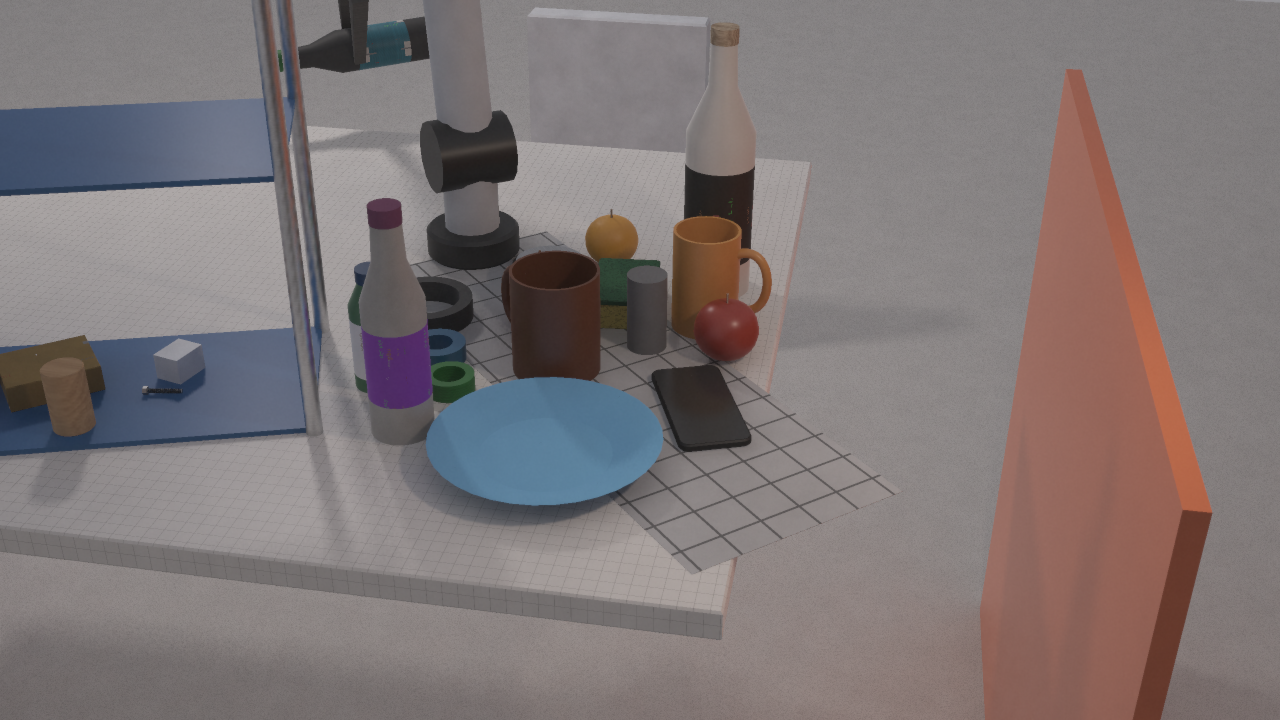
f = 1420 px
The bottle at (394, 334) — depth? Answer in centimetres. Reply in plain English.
Depth: 127 cm.
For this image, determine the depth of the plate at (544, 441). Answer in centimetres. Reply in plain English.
133 cm from the camera.
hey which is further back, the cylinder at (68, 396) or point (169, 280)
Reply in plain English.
Point (169, 280) is farther.
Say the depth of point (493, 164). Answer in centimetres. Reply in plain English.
Maybe 162 cm.
